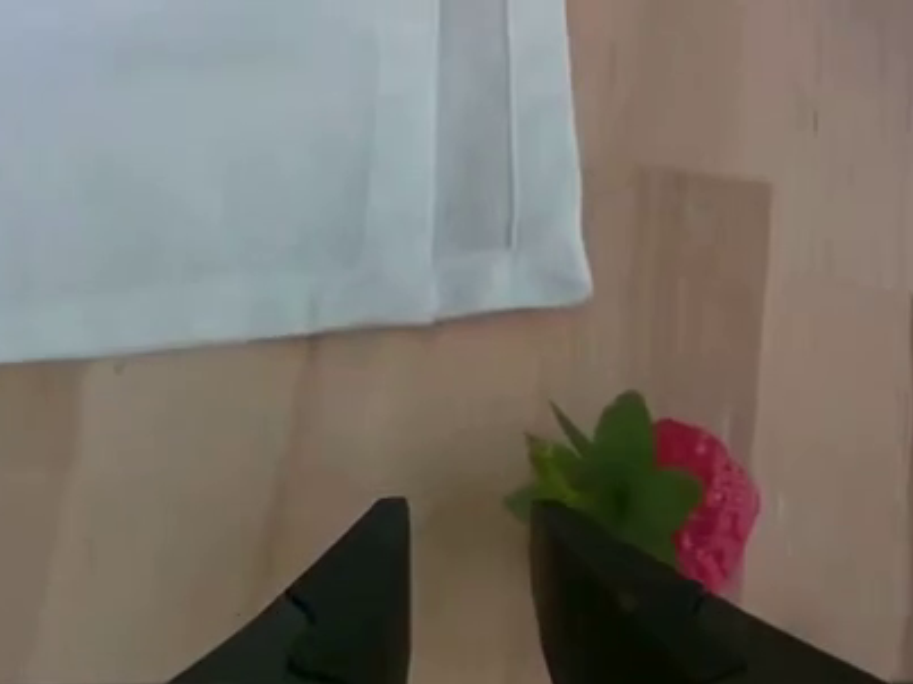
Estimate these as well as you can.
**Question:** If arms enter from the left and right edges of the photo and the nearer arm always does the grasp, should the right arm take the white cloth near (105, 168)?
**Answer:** no

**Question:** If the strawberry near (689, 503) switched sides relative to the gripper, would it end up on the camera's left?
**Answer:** yes

